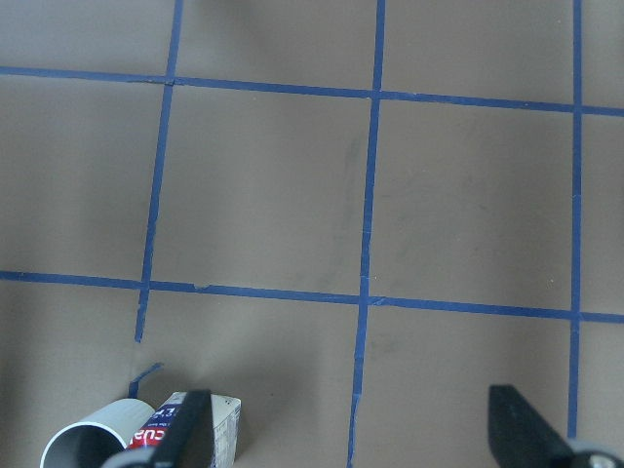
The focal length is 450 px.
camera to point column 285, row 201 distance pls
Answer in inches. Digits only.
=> 20.4
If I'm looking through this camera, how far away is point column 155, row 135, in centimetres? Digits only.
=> 52.4
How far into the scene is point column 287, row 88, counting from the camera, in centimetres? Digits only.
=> 52.9
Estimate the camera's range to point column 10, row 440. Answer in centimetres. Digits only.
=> 49.3
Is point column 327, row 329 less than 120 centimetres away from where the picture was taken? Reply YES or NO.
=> YES.
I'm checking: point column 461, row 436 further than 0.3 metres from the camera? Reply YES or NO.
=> YES.
